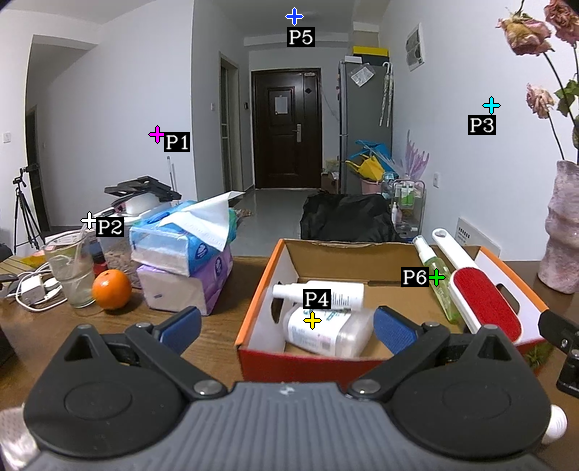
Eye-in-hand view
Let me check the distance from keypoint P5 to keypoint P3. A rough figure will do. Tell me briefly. ~328 centimetres
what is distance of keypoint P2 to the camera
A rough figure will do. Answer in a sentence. I'd estimate 35 centimetres.
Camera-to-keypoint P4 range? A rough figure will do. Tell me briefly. Maybe 27 centimetres.
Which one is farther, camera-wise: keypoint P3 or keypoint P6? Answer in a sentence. Keypoint P3 sits farther back.
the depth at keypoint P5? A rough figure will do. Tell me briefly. Depth: 278 centimetres.
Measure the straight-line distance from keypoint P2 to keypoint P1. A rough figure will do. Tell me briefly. 244 centimetres or so.
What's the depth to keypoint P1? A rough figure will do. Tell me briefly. Looks like 233 centimetres.
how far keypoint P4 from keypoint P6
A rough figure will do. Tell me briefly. Somewhere around 18 centimetres.
